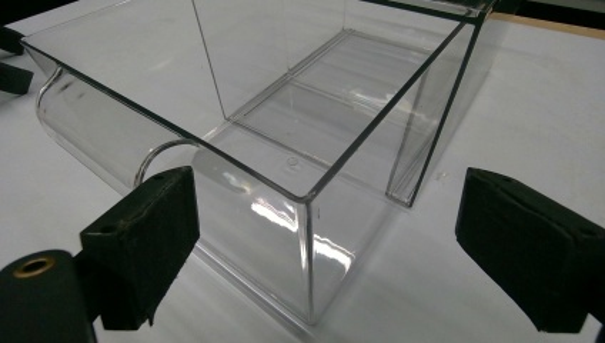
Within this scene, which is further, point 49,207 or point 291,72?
point 291,72

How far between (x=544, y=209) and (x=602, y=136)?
22.3cm

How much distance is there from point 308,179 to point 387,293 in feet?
0.28

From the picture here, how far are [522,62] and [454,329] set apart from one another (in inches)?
10.46

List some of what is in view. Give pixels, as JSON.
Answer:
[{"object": "clear plastic box", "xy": [308, 215]}]

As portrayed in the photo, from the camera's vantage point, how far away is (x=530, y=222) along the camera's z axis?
0.228 feet

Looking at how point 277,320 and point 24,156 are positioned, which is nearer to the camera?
point 277,320

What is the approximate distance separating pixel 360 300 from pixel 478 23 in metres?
0.13

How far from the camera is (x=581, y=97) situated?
0.25 metres

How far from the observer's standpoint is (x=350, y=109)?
25.1cm

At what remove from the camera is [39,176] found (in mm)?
221

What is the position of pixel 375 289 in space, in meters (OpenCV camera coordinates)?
(0.037, 0.060, 0.156)

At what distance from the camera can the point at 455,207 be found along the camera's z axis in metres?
0.19

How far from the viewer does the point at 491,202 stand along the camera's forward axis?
0.08 meters

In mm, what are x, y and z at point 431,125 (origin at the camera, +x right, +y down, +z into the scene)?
(56, -20, 134)

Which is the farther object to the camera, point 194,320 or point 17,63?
point 17,63

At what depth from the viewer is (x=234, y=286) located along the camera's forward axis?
16.1cm

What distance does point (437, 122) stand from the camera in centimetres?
13.5
